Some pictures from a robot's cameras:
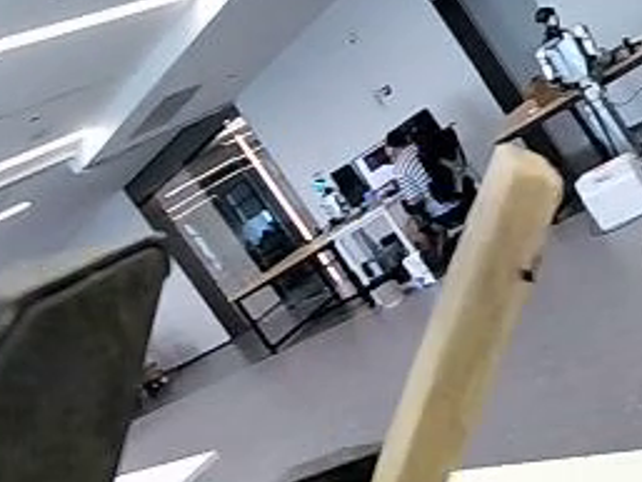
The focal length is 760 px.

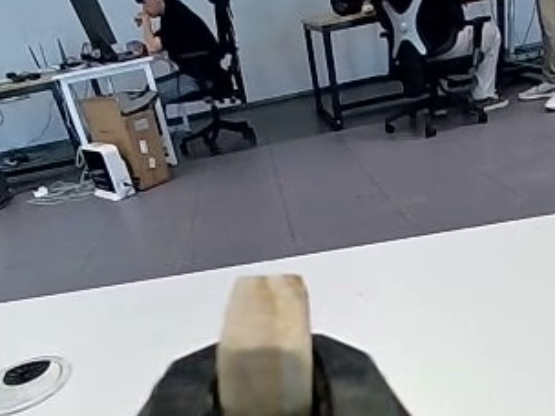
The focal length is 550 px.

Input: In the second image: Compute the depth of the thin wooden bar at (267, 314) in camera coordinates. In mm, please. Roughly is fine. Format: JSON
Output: {"estimate_mm": 79}
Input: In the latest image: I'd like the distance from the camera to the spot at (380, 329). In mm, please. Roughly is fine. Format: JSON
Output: {"estimate_mm": 372}
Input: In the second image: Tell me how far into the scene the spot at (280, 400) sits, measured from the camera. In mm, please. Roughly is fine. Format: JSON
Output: {"estimate_mm": 70}
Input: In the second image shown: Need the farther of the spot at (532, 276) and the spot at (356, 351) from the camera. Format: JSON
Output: {"estimate": "spot at (532, 276)"}
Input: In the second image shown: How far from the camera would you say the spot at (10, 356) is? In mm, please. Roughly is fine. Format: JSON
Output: {"estimate_mm": 426}
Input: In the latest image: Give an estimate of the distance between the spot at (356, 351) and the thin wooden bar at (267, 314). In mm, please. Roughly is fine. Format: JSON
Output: {"estimate_mm": 15}
